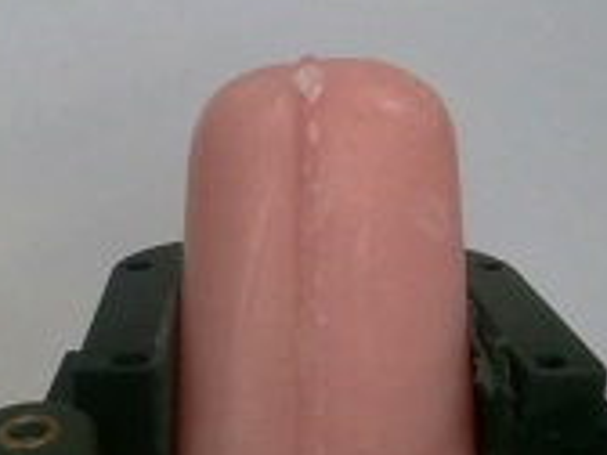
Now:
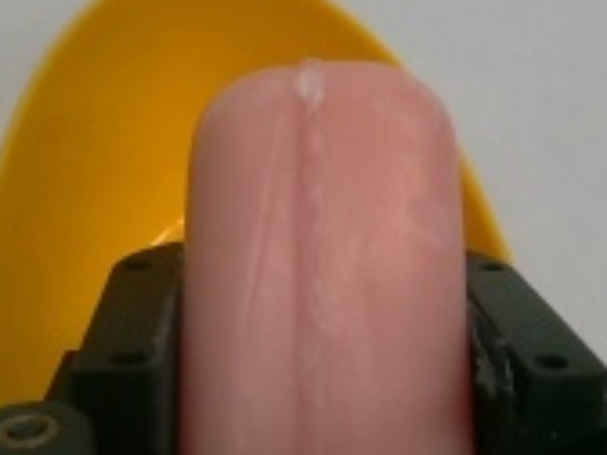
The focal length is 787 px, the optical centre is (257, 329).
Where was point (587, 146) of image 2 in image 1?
out of view
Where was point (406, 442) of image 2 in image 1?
moved
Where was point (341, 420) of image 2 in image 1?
moved
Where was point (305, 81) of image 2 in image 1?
moved
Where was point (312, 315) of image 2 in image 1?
moved
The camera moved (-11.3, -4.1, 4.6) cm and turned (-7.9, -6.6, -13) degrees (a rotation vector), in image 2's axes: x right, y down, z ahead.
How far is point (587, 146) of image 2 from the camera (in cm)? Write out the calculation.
In image 1: out of view, so can't triangulate
Depth by eye ≈ 17.2 cm
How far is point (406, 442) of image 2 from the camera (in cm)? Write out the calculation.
In image 1: it moved, so can't triangulate
Depth by eye ≈ 6.6 cm
